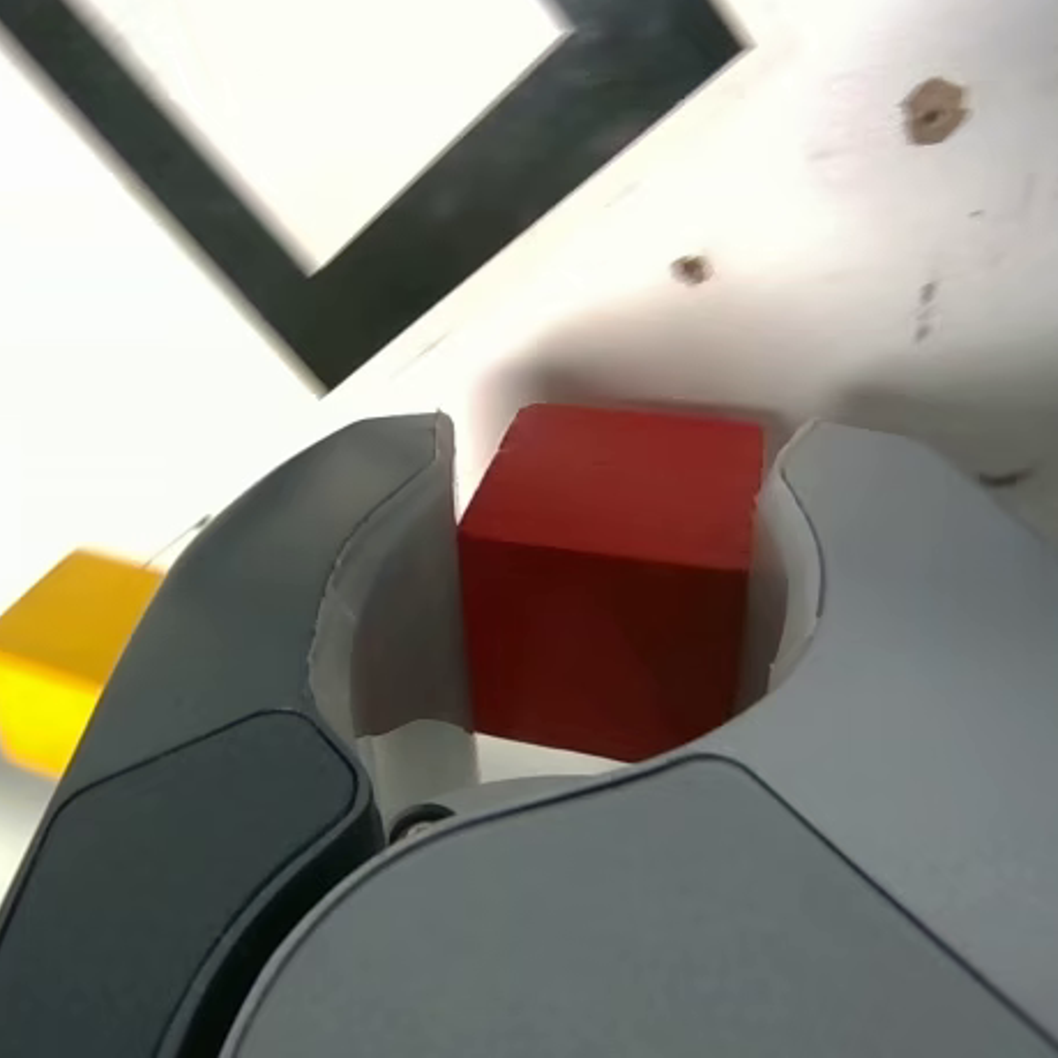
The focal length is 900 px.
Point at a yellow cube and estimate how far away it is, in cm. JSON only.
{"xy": [40, 667], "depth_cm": 19.9}
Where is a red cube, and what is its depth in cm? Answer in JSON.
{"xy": [609, 522], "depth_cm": 12.0}
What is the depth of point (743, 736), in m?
0.064
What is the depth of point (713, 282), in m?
0.143
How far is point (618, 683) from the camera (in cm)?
12.2
